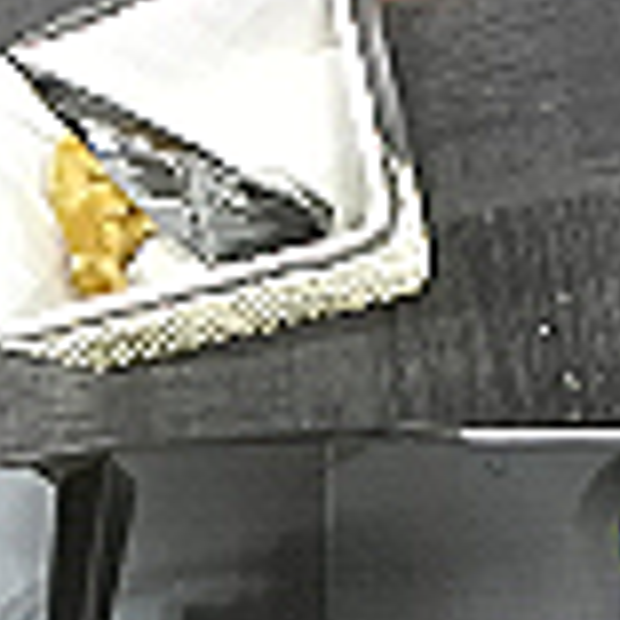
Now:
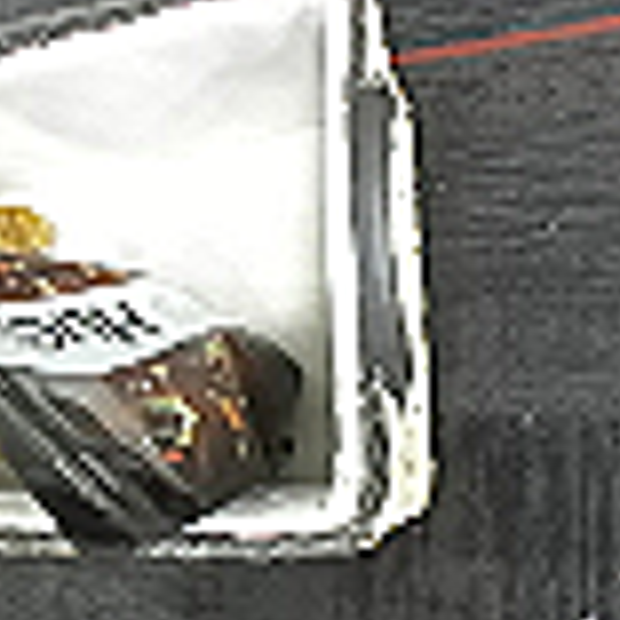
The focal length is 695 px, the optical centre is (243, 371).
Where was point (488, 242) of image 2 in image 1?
[445, 107]
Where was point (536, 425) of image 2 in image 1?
[493, 217]
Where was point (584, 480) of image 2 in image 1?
[527, 245]
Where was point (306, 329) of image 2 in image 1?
[330, 183]
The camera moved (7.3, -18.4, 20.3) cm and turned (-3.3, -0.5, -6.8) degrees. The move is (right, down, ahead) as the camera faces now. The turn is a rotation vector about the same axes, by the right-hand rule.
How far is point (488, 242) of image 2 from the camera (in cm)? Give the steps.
In image 1: (445, 107)
Lens distortion: small
With the camera's turn undone = (445, 107) rotated by (3.3, 0.5, 6.8) degrees = (489, 87)
Shift in y = 87 - 242 = -155 px
Pixels from centre = 87 - 371 = -284 px
Depth = (focal length · move down - pixels from centre · move ahead) / shift = (695 · (-18.4) - (-284) · 20.3) / (-155) = (-12788 - (-5765.2)) / (-155) = -7022.8 / (-155) = 45.3 cm
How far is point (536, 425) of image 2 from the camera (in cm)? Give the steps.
In image 1: (493, 217)
Lens distortion: small
With the camera's turn undone = (493, 217) rotated by (3.3, 0.5, 6.8) degrees = (522, 206)
Shift in y = 206 - 425 = -219 px
Pixels from centre = 206 - 371 = -165 px
Depth = (focal length · move down - pixels from centre · move ahead) / shift = (695 · (-18.4) - (-165) · 20.3) / (-219) = (-12788 - (-3349.5)) / (-219) = -9438.5 / (-219) = 43.1 cm
